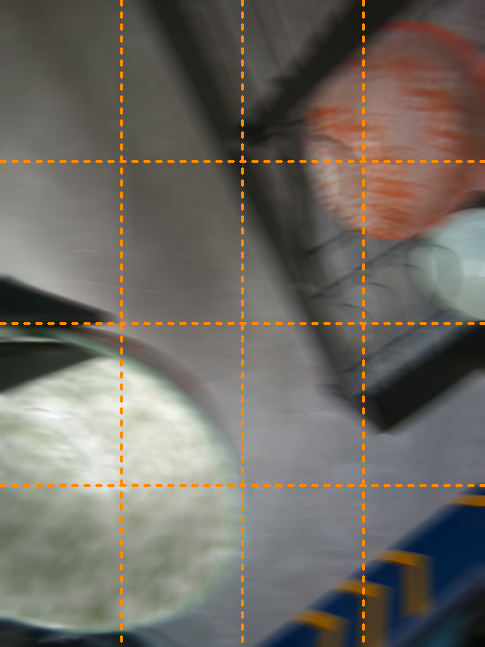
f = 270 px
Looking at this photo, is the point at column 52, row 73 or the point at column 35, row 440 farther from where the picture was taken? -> the point at column 52, row 73
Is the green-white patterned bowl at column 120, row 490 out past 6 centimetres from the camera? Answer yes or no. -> yes
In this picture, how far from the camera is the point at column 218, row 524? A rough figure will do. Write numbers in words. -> eleven centimetres
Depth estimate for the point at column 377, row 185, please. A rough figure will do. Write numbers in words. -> twenty-three centimetres
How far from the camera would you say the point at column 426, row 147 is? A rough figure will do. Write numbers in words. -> twenty centimetres
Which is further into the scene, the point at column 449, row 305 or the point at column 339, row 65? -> the point at column 449, row 305
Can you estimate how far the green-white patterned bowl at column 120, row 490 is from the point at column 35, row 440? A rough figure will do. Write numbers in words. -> four centimetres
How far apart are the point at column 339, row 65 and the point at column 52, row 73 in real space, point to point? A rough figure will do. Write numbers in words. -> nineteen centimetres
